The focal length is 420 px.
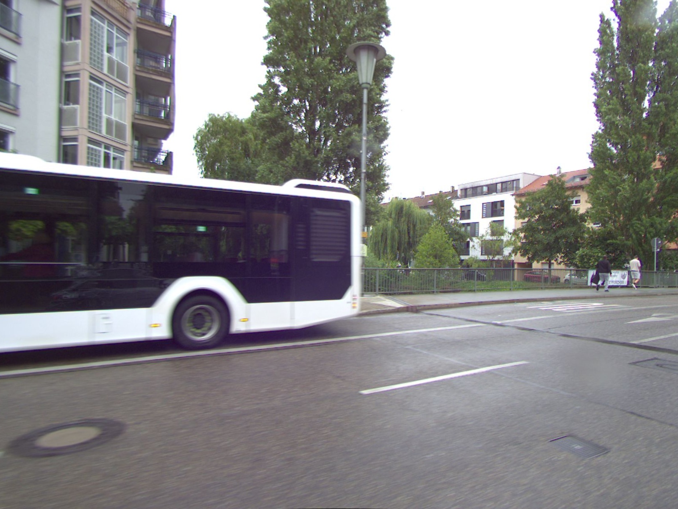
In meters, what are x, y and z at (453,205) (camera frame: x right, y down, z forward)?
(16.13, -6.62, 58.76)

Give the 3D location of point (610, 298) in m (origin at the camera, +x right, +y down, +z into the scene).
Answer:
(9.97, 1.55, 15.24)

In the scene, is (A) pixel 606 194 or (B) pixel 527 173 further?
(B) pixel 527 173

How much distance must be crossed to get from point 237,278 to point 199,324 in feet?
3.29

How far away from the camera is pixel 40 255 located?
7.24m

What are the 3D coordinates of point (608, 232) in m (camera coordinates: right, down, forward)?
(25.14, -1.98, 38.80)

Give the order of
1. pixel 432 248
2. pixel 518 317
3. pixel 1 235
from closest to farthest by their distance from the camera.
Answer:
pixel 1 235 → pixel 518 317 → pixel 432 248

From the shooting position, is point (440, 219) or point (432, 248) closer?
point (432, 248)

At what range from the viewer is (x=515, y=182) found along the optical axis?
6189 centimetres

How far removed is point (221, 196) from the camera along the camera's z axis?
24.5 feet

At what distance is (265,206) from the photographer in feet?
26.0

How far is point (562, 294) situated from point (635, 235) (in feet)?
80.0

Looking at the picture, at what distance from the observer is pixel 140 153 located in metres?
26.0

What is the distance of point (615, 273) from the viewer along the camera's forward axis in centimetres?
2380

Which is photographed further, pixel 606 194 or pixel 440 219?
pixel 440 219

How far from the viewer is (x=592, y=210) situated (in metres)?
37.8

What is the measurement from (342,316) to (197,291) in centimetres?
295

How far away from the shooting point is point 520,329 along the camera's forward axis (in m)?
8.84

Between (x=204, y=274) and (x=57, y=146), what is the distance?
52.1 feet

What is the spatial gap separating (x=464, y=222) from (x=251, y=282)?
215 feet

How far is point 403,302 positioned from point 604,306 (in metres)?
6.09

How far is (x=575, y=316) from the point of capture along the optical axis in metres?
10.6

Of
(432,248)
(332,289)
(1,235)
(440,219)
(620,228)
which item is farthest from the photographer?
(440,219)
